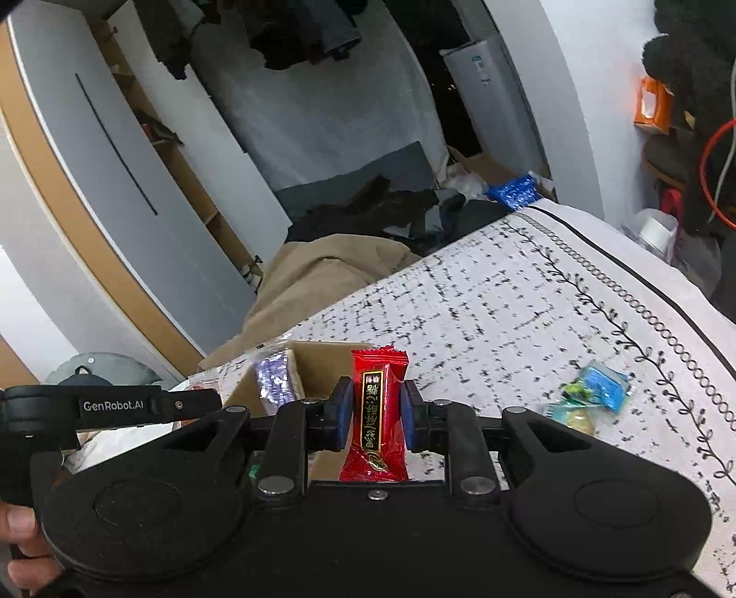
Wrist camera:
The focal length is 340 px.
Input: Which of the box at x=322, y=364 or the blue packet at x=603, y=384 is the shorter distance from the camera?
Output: The blue packet
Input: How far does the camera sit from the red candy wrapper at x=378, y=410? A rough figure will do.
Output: Around 129 mm
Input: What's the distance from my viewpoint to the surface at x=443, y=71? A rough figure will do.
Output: Around 1675 mm
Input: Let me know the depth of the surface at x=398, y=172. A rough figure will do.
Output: Around 1904 mm
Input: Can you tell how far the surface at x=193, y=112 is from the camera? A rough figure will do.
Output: Around 1470 mm
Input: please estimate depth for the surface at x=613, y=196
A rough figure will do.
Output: Around 728 mm
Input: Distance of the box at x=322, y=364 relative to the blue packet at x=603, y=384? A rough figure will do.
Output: Around 293 mm
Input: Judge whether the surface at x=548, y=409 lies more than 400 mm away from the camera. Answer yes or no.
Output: No
